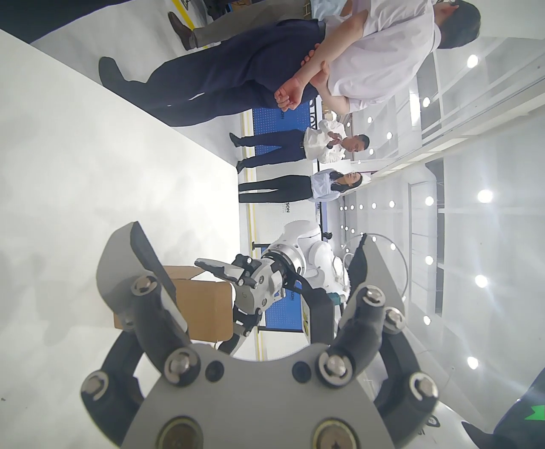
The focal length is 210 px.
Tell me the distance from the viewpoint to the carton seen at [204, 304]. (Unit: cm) The carton seen at [204, 304] appears at a camera distance of 25.0 centimetres.
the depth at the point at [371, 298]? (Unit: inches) The range from the camera to the point at [371, 298] is 3.0 inches.
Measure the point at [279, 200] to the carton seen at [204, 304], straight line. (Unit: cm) The distance separating the point at [279, 200] and the carton seen at [204, 304] is roughly 230.1 centimetres.
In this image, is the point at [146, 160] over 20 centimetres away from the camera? Yes
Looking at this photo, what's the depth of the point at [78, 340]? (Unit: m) The depth of the point at [78, 340] is 0.230 metres.
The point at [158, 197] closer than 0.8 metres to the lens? Yes
